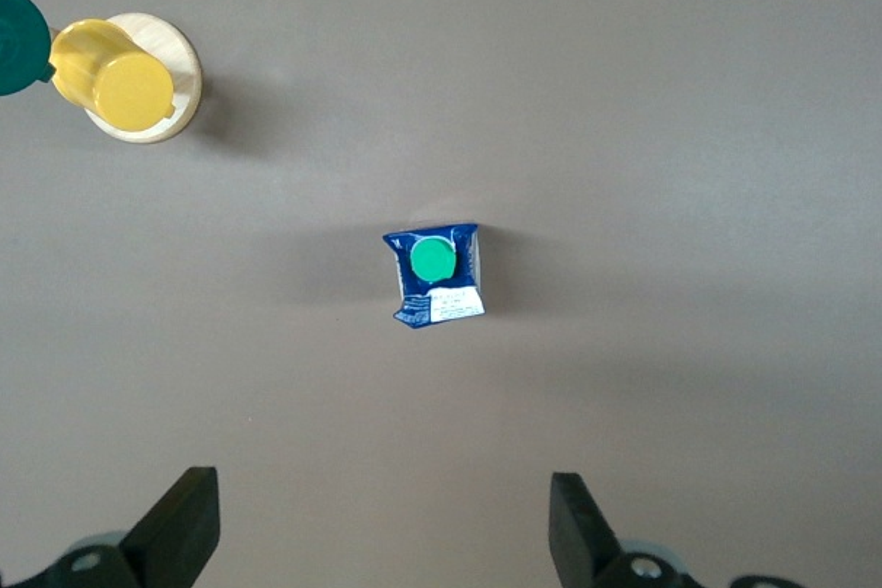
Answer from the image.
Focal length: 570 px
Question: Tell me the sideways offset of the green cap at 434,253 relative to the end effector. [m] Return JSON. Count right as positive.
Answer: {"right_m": 0.020}

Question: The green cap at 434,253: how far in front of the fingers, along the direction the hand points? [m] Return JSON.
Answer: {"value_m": 0.246}

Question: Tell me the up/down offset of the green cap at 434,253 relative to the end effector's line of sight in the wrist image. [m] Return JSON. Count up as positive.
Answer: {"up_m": 0.067}

